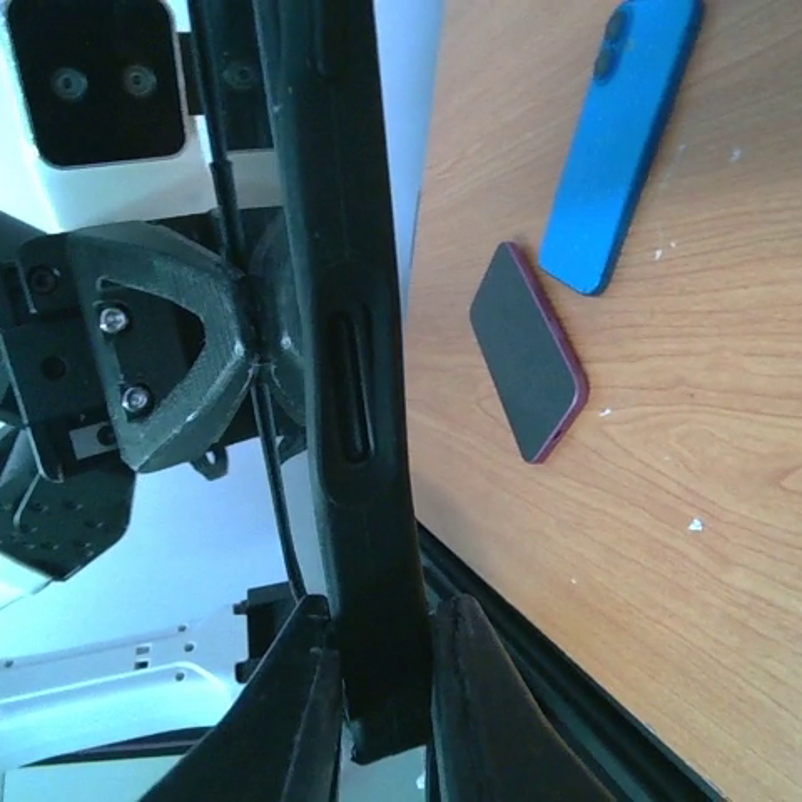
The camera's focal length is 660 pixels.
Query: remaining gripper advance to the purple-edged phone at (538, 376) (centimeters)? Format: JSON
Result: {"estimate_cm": 28.4}
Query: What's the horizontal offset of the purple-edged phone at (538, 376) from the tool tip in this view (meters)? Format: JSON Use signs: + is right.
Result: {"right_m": 0.089}
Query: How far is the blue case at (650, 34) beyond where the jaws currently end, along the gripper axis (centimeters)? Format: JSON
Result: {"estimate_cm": 29.6}
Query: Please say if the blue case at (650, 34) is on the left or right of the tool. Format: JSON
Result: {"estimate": "right"}
